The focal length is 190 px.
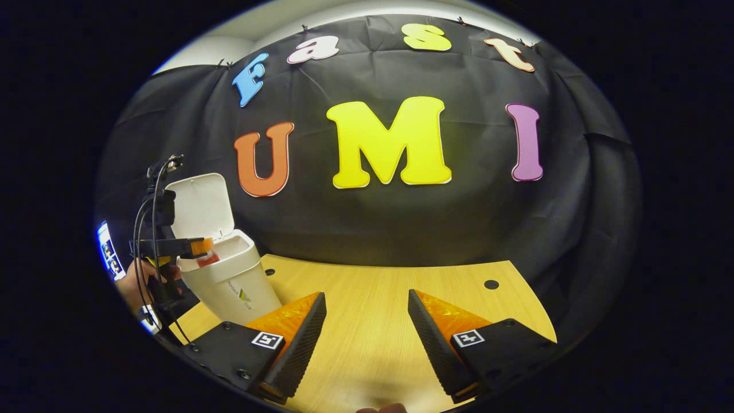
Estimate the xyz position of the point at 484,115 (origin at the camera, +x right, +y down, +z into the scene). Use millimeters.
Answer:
(369, -351, 426)

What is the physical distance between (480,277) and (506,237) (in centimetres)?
19.9

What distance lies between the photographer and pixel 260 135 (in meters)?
0.576

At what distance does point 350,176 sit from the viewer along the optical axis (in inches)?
22.26

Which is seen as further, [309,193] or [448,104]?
[309,193]

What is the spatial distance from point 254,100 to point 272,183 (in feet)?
1.451

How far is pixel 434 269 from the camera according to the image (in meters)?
0.652

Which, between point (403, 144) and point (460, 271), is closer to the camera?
point (403, 144)

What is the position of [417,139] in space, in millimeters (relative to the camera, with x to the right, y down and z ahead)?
(140, -245, 493)

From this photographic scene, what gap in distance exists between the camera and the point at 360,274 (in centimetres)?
65.6

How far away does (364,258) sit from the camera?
2.248 ft

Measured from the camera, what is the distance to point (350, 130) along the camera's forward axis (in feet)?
1.707

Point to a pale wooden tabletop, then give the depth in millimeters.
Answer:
(373, 310), 473 millimeters

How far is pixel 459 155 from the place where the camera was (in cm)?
48.4

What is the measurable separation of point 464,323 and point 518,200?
629 mm

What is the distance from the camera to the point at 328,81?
485 millimetres

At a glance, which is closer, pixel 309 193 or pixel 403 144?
pixel 403 144

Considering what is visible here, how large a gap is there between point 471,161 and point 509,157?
15.1cm
